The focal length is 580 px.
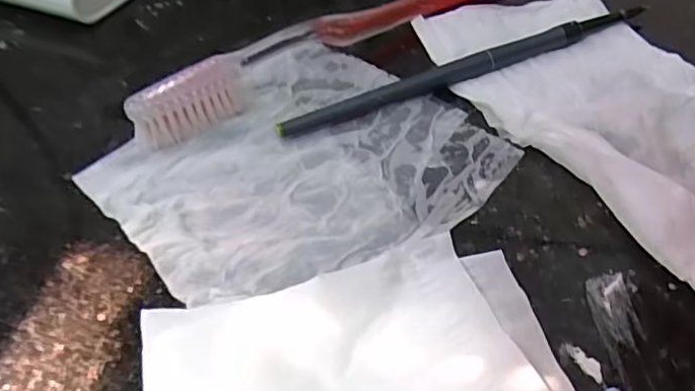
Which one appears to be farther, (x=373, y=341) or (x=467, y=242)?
(x=467, y=242)

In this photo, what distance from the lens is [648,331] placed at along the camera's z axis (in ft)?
0.480

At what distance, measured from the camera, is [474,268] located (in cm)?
16.2

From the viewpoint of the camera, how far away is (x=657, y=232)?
0.154m

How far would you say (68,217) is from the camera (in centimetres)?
19.3

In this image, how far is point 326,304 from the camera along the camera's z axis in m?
0.154

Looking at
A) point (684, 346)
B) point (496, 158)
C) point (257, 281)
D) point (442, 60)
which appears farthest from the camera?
point (442, 60)

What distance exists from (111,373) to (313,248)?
5.6cm

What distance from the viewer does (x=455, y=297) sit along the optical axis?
0.509 feet

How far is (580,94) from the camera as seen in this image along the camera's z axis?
20.3 centimetres

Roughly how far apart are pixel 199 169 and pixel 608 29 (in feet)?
0.564

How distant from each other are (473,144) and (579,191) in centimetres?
4.0

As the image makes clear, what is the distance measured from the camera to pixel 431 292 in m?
0.157

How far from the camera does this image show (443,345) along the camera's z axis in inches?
5.81

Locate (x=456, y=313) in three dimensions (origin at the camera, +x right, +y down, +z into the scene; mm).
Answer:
(29, 31, 152)

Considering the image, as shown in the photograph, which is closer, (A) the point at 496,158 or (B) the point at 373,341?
(B) the point at 373,341

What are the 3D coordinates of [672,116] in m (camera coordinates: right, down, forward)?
(0.117, -0.028, 0.190)

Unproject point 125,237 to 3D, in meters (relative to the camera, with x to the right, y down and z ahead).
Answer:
(-0.062, 0.011, 0.185)

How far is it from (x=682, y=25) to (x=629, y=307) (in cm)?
15.3

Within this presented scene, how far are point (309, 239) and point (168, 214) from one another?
0.044 m

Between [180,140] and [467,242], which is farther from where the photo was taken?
[180,140]

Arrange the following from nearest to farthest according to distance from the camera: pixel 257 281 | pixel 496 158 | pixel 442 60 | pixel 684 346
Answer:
pixel 684 346 < pixel 257 281 < pixel 496 158 < pixel 442 60

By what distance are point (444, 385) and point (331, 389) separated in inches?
1.04
